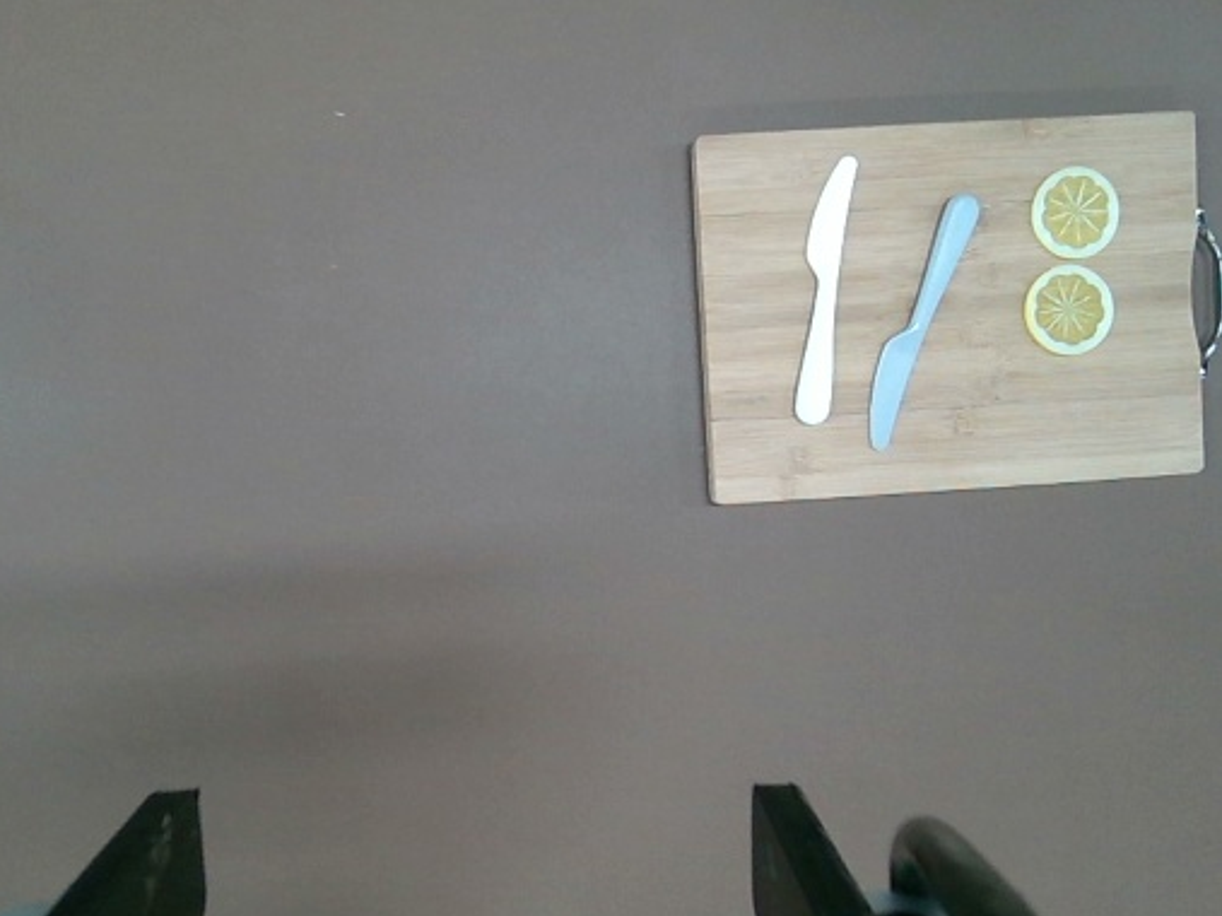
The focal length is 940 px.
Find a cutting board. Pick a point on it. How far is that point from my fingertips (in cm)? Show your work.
Where the fingertips would meet: pixel (476, 801), depth ≈ 16.4 cm
Cutting board: pixel (1001, 410), depth ≈ 61.6 cm
Forward = object depth − fingertip depth = 61.6 − 16.4 = 45.2 cm
Right of the fingertips ≈ 31.9 cm
Down from the fingertips ≈ -9.4 cm
Straight-line distance = √(forward² + right² + down²) = √(45.2² + 31.9² + (-9.4)²) = 56.1 cm
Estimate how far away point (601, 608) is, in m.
0.63
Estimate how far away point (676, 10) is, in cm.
61.1
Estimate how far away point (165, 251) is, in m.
0.61
